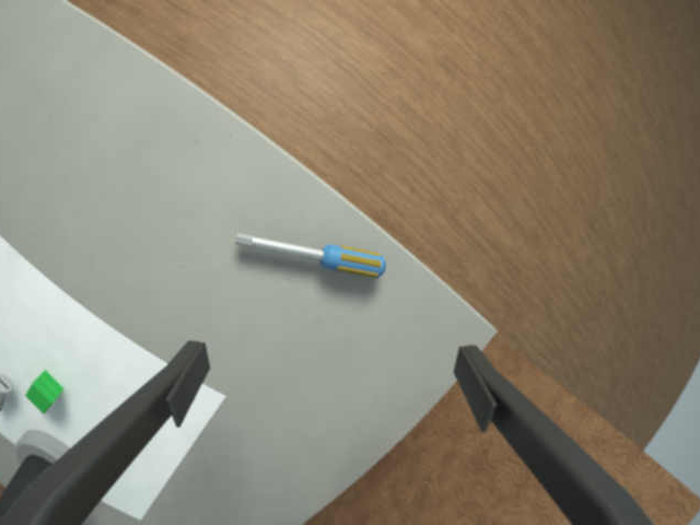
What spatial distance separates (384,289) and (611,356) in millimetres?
1994

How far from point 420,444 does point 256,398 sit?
16.04 inches

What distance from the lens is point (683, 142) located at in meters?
1.28

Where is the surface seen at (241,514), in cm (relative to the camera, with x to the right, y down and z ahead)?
(-10.7, 25.6, 25.6)

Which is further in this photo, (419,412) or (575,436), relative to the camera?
(575,436)

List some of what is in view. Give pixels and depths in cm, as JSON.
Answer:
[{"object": "bolt", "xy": [0, 389], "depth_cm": 15.4}, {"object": "block", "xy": [44, 392], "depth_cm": 16.5}, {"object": "screwdriver", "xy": [327, 256], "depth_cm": 19.7}]

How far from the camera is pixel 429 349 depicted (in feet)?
0.82

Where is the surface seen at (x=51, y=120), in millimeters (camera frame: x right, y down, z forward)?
(-201, -97, 146)

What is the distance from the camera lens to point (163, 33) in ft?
2.22

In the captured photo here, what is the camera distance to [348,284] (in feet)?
0.72

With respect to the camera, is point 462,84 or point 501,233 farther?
point 501,233

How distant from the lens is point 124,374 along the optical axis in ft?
0.65

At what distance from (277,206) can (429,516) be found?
492mm

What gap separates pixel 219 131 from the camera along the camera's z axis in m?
0.18

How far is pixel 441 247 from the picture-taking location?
3.339 ft

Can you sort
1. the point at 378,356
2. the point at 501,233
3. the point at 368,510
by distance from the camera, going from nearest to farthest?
1. the point at 378,356
2. the point at 368,510
3. the point at 501,233

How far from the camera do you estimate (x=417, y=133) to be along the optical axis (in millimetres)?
915

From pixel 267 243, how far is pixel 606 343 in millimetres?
1939
